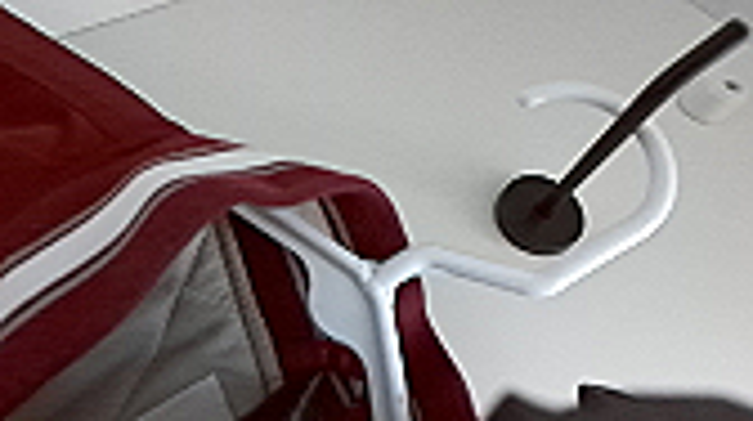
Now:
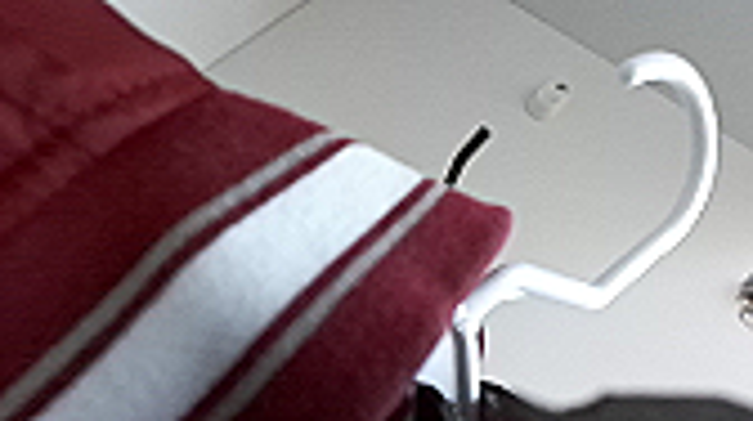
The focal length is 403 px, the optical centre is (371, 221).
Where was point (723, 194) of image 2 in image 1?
out of view
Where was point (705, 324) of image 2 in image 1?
out of view
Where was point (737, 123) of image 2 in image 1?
out of view
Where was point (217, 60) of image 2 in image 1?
out of view
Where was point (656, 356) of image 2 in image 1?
out of view
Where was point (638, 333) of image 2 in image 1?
out of view
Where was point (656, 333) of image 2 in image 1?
out of view
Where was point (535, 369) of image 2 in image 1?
out of view
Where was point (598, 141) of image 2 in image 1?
out of view
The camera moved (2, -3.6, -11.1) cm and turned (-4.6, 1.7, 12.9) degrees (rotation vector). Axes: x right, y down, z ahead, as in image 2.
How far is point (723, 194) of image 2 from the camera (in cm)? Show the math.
Same point in image 1: out of view, so can't triangulate
Depth by eye ≈ 33.9 cm
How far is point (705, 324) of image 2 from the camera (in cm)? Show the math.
Same point in image 1: out of view, so can't triangulate
Depth by eye ≈ 30.0 cm
